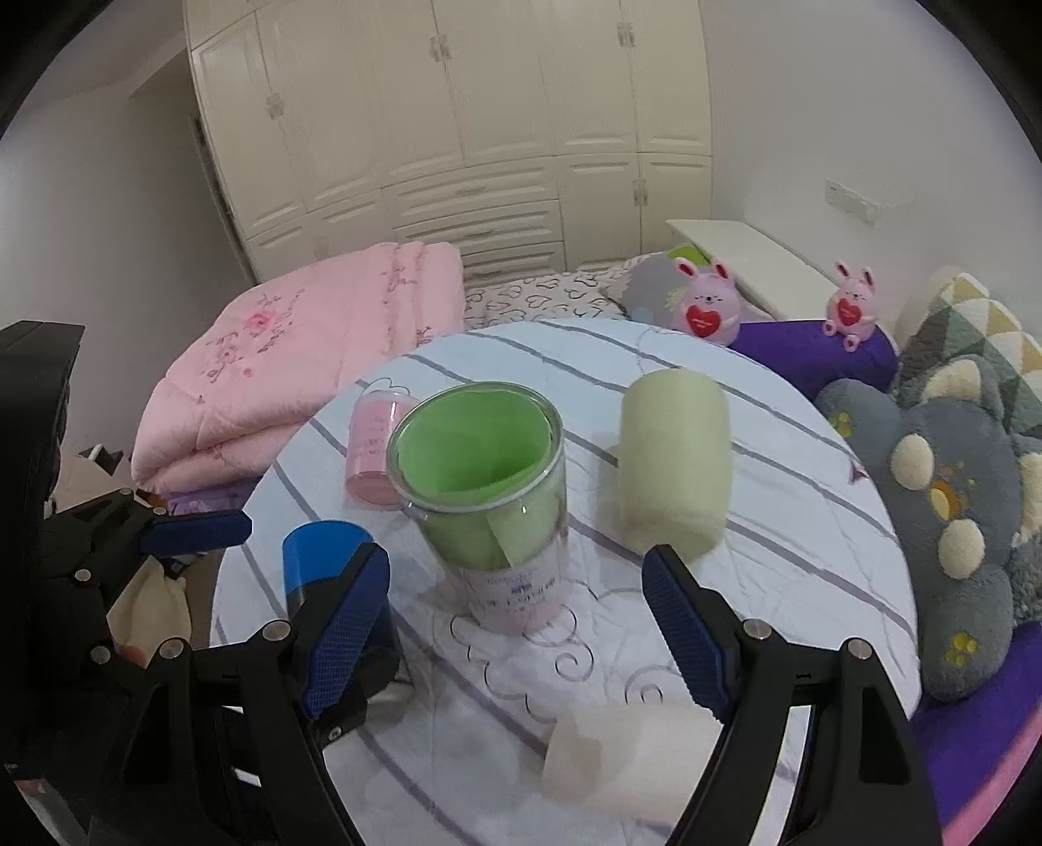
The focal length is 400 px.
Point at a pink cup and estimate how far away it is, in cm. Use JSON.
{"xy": [378, 412], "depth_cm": 27.8}
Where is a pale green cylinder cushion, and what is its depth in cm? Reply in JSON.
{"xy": [675, 433], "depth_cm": 21.8}
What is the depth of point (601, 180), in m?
1.531
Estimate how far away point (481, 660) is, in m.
0.205
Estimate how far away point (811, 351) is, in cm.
56.5
